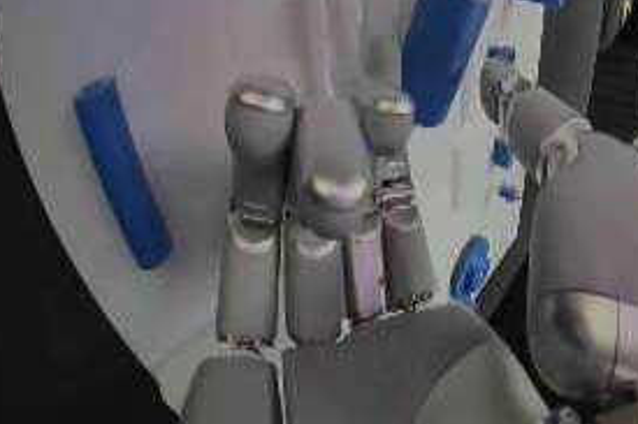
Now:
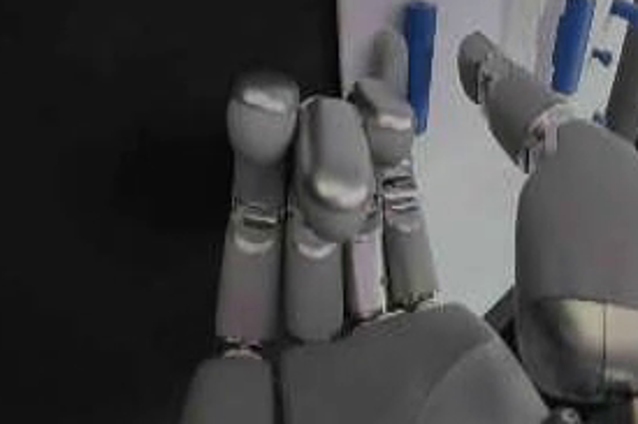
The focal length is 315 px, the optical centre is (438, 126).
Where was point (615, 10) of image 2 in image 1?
out of view
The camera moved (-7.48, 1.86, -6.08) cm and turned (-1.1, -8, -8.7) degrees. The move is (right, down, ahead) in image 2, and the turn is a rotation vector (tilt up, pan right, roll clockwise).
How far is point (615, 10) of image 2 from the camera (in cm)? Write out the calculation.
Same point in image 1: out of view, so can't triangulate
Depth ≈ 28.1 cm
